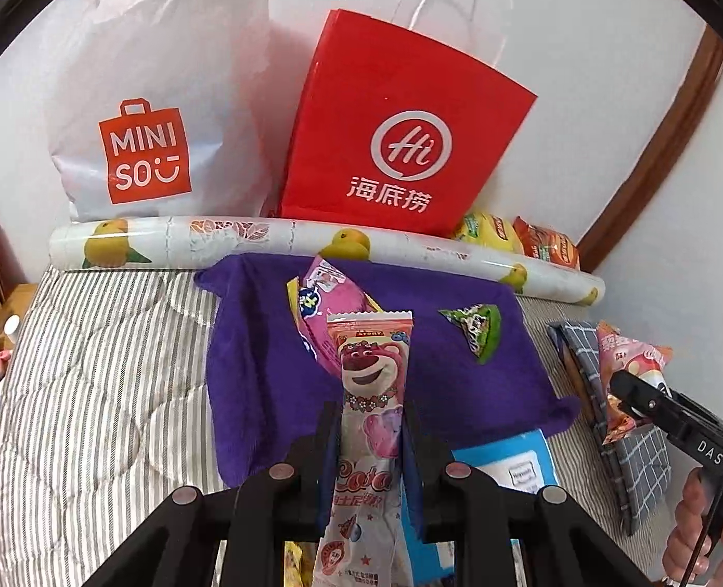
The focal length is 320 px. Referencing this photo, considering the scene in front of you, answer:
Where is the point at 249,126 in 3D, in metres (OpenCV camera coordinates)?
(-0.104, -0.158, 0.257)

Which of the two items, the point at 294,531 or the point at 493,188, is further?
the point at 493,188

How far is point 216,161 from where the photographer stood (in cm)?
24.9

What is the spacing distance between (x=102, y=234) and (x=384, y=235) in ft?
0.958

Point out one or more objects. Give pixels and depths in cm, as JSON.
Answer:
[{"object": "fruit-printed roll", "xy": [280, 238], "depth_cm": 29.6}, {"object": "purple towel", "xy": [268, 383], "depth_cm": 24.6}, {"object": "slim bear-print candy packet", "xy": [370, 378], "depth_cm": 10.6}, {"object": "white Miniso bag", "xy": [139, 123], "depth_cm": 19.4}, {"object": "green packet", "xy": [474, 328], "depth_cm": 33.1}]

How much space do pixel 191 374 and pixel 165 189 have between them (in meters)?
0.170

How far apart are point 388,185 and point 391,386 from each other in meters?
0.278

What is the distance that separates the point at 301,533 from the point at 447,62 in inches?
13.21

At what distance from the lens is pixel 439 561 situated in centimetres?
14.0

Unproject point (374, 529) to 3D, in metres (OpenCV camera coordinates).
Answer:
(0.004, 0.075, 0.082)

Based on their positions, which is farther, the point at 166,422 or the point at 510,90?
the point at 510,90

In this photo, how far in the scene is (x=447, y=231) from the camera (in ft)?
1.325

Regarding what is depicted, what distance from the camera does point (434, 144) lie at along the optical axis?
0.302 m

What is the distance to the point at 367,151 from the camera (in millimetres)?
302

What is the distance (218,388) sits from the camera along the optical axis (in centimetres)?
19.8

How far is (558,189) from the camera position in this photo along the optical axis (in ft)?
1.727

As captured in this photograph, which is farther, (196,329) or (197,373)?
(196,329)

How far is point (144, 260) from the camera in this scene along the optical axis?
26.0 cm
